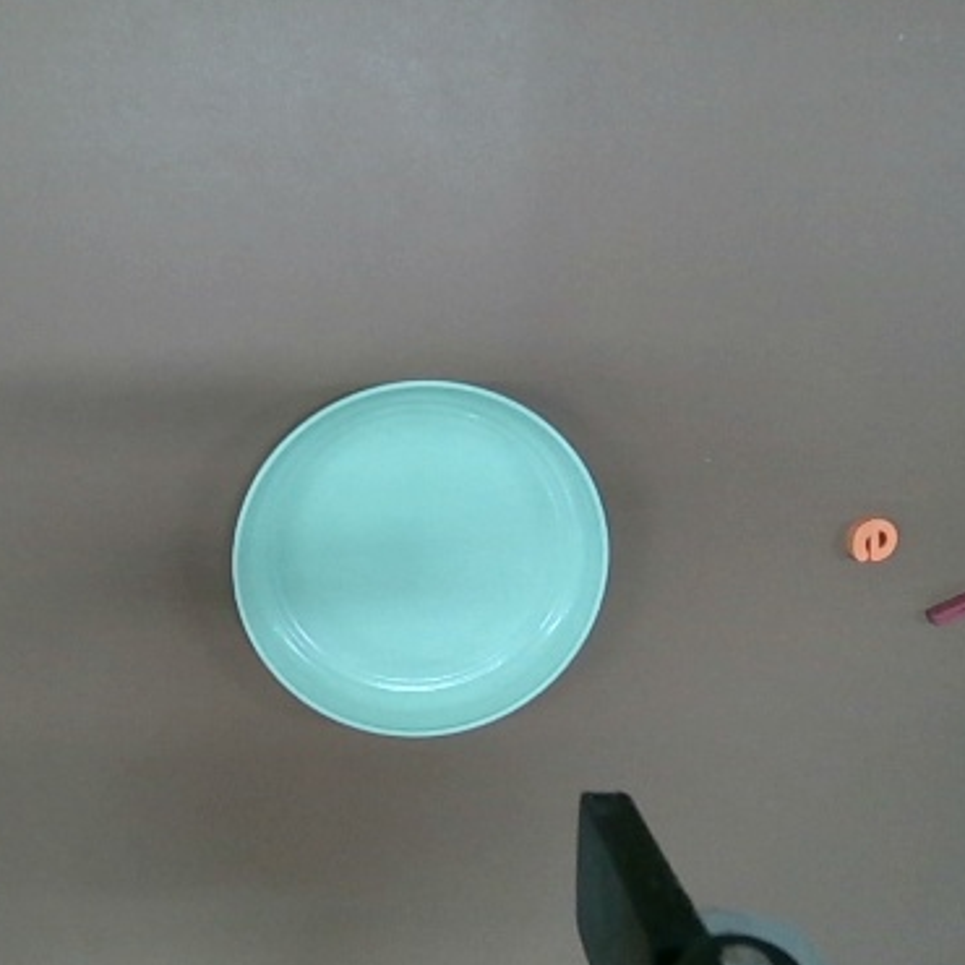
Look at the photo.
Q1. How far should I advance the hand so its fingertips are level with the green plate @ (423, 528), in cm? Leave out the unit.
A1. 38.2

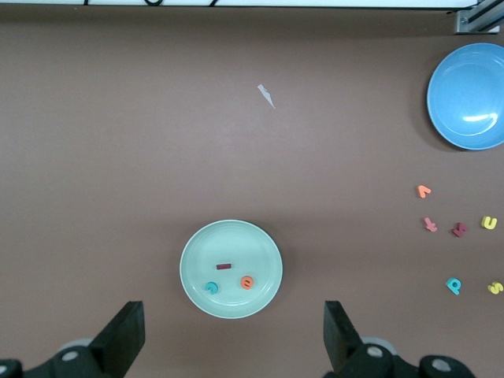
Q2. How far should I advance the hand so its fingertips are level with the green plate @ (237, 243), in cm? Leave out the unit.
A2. 43.3

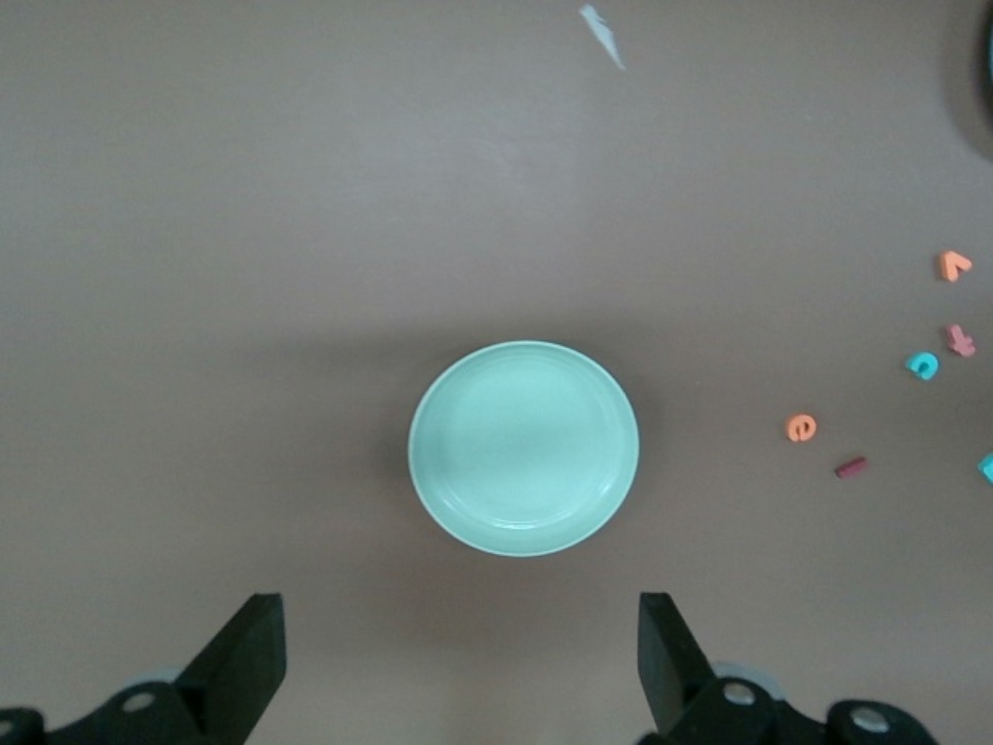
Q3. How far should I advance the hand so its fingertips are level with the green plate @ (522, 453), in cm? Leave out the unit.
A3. 37.3

